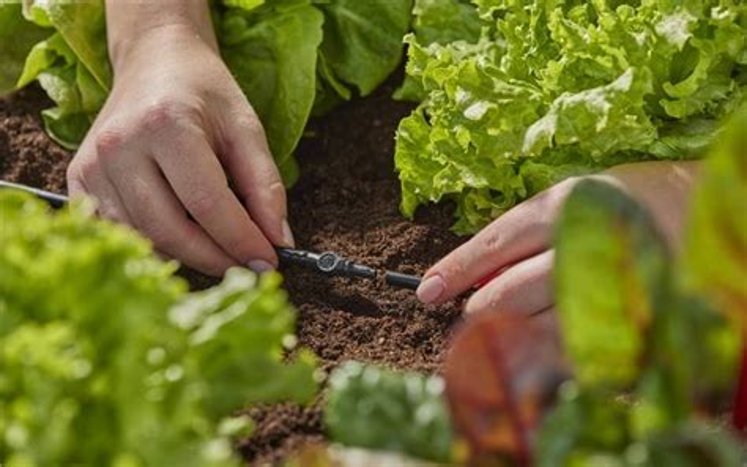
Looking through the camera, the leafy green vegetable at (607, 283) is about 3 feet away.
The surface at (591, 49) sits 4 feet from the camera.
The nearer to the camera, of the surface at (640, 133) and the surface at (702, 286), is the surface at (702, 286).
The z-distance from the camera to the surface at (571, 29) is 5 feet.
